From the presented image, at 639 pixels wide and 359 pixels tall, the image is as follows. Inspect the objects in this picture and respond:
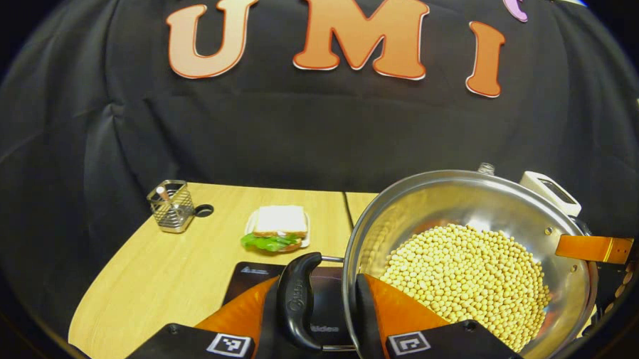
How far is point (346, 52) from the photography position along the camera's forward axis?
19.58 inches

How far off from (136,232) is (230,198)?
0.302 metres

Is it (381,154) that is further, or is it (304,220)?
(381,154)

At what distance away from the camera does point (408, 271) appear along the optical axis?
0.172m

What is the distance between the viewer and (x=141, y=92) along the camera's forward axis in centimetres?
55.1

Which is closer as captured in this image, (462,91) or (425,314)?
(425,314)

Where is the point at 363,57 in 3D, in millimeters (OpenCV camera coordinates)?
(115, -357, 504)

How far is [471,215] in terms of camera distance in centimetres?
19.9

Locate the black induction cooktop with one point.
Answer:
[252,273]

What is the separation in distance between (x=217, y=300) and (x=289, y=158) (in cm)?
47.4

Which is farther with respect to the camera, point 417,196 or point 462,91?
point 462,91

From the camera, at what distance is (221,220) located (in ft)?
1.697

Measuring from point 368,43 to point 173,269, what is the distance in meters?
0.748

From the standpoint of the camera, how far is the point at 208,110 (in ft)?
1.932

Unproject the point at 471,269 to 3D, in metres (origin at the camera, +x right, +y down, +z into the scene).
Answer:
(0.141, 0.095, 0.161)

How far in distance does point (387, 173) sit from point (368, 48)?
1.351 ft

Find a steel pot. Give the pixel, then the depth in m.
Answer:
(430, 202), 0.202 m

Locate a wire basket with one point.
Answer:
(172, 205)

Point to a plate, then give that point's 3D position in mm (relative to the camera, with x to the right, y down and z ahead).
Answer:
(306, 239), at (-26, 139, 445)

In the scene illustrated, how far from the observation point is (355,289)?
11.5 cm

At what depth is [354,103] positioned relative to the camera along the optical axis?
57.1 centimetres
